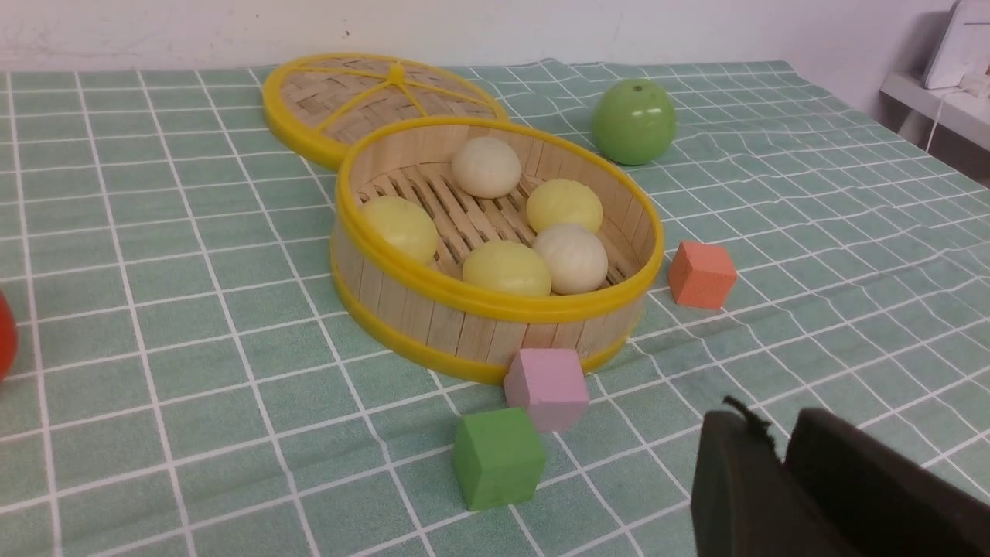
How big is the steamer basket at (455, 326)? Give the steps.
True size ≈ 20.3 cm
Opposite edges: (331, 233), (658, 270)
Size in pixels = √((658 - 331)² + (270 - 233)²) = 329 px
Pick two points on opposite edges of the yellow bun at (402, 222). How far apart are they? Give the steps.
True size ≈ 4.9 cm
Opposite edges: (371, 199), (436, 248)
Size in pixels = √((436 - 371)² + (248 - 199)²) = 81 px
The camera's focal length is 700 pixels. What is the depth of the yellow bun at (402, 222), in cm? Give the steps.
Depth = focal length · true size / size in pixels = 700 · 4.9 / 81 = 42.3 cm
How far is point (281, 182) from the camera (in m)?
0.53
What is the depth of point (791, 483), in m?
0.09
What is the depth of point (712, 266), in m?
0.51
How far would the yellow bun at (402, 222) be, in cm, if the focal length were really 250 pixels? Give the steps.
Depth = focal length · true size / size in pixels = 250 · 4.9 / 81 = 15.1 cm
